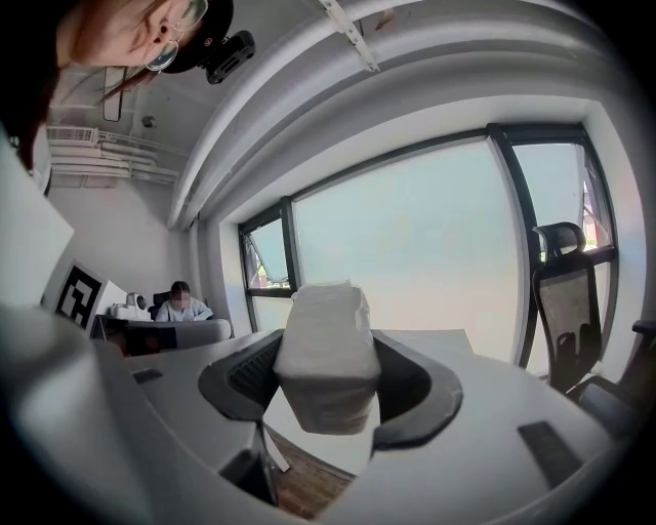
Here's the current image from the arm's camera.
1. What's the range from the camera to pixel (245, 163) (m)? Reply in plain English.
It's roughly 1.067 m from the lens.
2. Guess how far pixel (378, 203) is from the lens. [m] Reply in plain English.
About 1.014 m.
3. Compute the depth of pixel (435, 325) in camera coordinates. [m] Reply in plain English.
About 0.847 m.
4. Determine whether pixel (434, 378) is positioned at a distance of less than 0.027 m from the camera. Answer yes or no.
no
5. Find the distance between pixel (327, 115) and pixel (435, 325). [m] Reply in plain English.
Approximately 1.485 m.
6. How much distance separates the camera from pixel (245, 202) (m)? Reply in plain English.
About 1.278 m from the camera.
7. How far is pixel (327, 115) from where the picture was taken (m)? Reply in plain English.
Roughly 0.755 m from the viewpoint.
